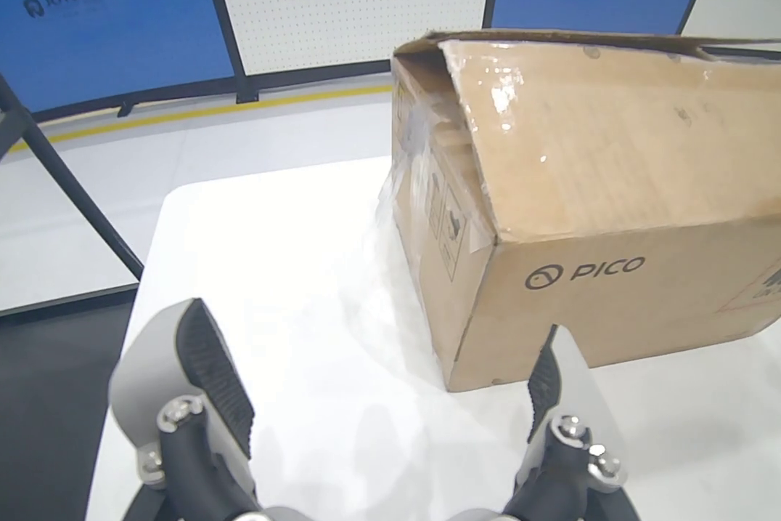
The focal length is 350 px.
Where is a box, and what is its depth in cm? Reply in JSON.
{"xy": [623, 203], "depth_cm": 16.1}
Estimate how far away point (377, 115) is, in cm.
186.4
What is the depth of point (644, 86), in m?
0.185
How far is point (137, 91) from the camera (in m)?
1.820
